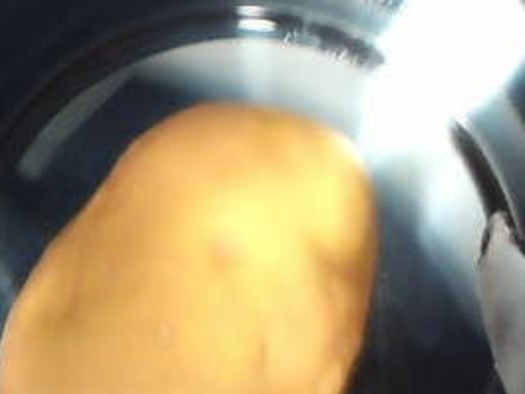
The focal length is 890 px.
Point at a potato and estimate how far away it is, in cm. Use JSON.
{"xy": [193, 299], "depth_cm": 14.5}
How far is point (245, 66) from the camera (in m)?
0.217
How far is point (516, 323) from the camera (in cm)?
12.0
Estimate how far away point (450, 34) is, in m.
0.199
